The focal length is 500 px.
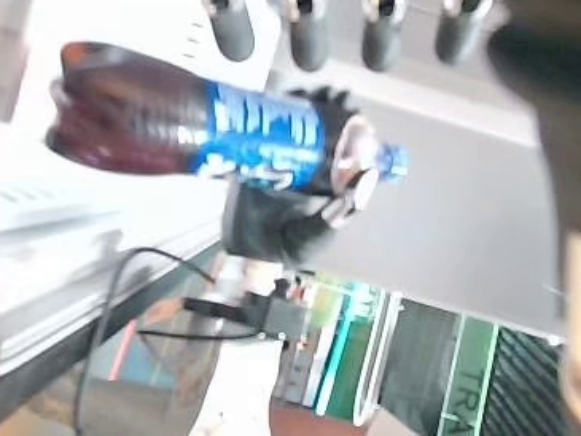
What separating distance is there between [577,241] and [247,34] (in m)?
0.14

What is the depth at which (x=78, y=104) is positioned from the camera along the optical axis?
22.0cm

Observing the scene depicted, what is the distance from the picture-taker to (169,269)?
0.40 m

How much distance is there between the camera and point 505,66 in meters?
0.07

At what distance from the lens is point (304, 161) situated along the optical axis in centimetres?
30.0

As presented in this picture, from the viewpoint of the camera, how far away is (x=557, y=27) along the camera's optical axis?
57 millimetres

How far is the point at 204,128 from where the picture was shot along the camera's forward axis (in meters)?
0.25

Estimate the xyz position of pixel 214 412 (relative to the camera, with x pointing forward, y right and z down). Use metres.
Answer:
(0.300, -0.043, 0.113)

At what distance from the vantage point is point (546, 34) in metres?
0.06

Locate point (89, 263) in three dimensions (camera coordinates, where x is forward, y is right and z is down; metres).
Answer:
(0.320, -0.118, 0.027)

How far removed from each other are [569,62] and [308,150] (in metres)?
0.24

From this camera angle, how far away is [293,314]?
0.33m

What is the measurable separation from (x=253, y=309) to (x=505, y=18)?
10.68 inches

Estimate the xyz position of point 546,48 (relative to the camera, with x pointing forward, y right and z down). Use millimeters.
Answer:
(60, 33, -22)

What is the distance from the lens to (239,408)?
1.019ft
